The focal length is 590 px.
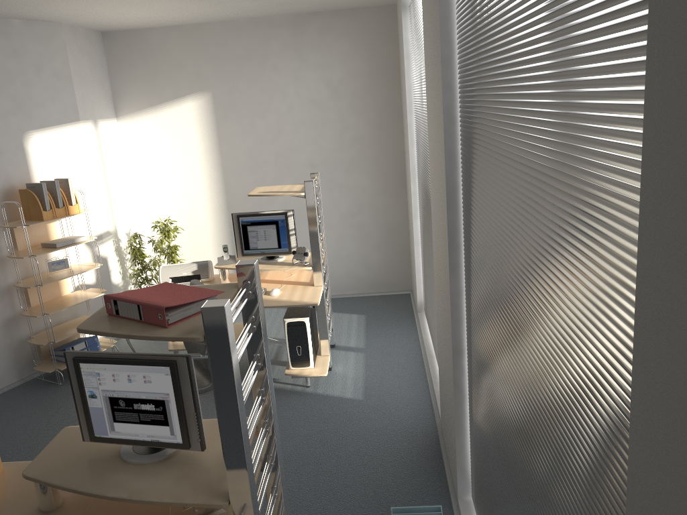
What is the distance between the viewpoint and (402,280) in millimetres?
6583

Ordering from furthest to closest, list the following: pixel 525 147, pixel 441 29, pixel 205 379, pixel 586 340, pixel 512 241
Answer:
pixel 205 379 → pixel 441 29 → pixel 512 241 → pixel 525 147 → pixel 586 340

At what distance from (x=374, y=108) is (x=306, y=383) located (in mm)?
2993

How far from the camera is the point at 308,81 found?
6.08 meters

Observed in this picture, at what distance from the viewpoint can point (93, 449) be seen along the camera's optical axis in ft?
7.62

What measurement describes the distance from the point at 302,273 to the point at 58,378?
2.32m

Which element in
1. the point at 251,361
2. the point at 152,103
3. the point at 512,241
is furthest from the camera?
the point at 152,103

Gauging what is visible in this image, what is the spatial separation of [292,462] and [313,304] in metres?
1.11

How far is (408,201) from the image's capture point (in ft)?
20.5

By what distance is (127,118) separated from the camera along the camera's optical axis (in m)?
6.26

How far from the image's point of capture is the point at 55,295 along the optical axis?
530 cm

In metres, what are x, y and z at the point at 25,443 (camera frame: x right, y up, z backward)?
(-2.22, -1.30, -4.15)

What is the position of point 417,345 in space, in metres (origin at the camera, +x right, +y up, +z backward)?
(0.65, -0.77, -5.22)

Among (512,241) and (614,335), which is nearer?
(614,335)

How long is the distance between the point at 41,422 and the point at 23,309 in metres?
1.10

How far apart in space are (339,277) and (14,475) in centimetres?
439

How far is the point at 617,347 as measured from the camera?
3.23 ft

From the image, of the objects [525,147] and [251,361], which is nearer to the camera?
[525,147]

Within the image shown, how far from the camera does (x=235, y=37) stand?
19.7 ft

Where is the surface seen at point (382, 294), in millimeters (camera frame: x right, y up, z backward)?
(428, -413, -6606)

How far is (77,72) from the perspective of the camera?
550cm

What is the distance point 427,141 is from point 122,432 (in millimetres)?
2907

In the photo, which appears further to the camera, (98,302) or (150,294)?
(98,302)
